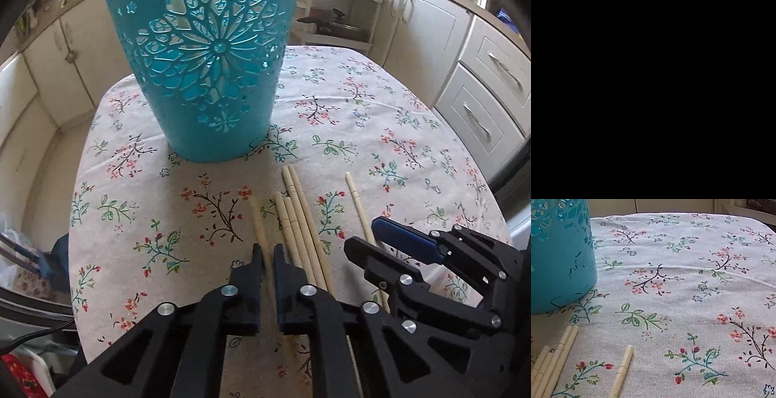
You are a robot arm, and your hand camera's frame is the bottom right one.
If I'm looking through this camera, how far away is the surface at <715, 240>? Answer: ~29.3cm
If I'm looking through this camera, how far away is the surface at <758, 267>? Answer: ~24.3cm
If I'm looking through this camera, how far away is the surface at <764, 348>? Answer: ~15.4cm
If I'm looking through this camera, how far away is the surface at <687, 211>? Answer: ~101.4cm
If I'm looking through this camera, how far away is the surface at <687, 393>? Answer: ~12.6cm
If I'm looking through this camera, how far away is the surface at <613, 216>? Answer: ~36.3cm
